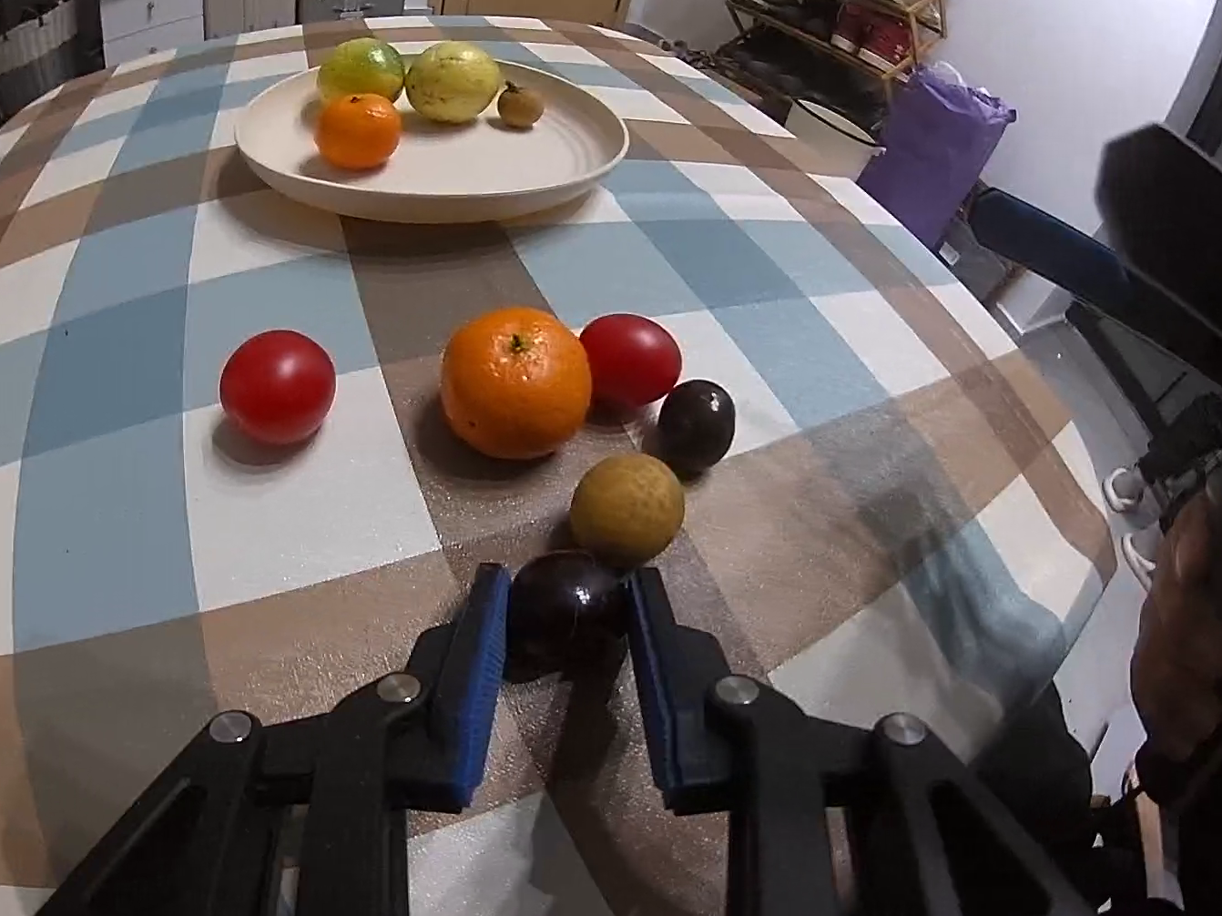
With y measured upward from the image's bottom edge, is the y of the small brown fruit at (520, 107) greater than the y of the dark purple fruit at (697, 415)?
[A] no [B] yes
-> B
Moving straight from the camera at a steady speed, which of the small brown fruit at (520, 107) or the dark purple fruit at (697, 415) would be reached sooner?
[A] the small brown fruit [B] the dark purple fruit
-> B
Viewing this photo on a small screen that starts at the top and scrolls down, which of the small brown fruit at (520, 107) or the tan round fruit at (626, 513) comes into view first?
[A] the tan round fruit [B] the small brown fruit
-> B
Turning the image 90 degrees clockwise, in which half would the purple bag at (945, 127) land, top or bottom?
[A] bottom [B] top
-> A
